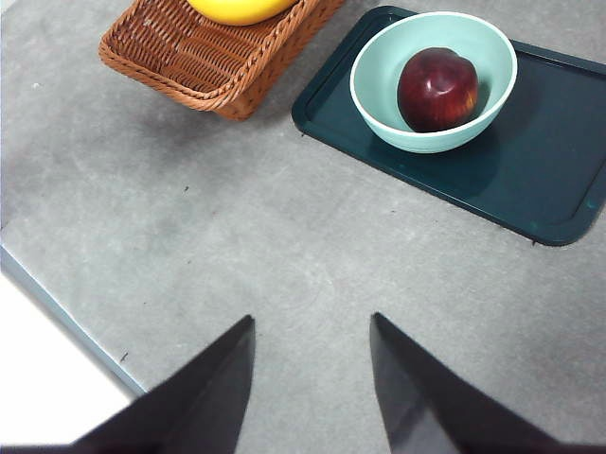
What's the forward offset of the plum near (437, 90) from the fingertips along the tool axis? approximately 8.9 inches
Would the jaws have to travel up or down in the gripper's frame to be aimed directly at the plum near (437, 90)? up
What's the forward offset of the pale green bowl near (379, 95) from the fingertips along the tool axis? approximately 10.8 inches
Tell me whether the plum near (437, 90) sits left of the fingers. no
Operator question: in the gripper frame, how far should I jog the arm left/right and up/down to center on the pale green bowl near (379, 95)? right: 2.3 inches, then up: 1.7 inches
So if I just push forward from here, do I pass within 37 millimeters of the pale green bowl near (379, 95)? no
